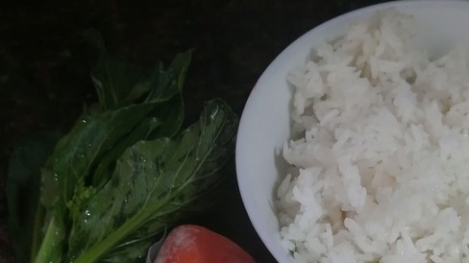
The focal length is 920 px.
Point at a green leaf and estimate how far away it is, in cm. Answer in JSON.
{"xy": [155, 188], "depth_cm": 30.5}
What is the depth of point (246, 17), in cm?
40.5
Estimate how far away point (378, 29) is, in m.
0.300
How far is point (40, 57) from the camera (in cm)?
39.2
